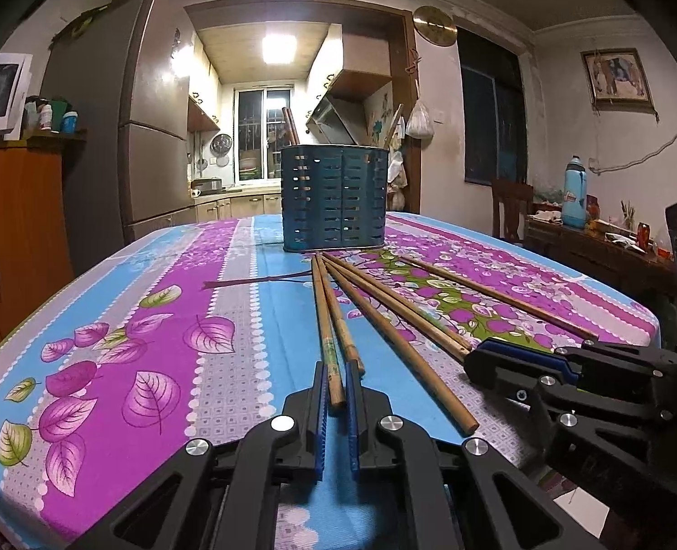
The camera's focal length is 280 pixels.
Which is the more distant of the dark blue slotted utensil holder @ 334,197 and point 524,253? point 524,253
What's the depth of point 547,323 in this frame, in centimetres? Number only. 17.9
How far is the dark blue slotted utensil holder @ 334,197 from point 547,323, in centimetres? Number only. 27.9
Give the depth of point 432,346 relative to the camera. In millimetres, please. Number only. 159
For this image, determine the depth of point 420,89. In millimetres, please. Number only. 1404
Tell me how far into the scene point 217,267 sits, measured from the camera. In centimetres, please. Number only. 30.6
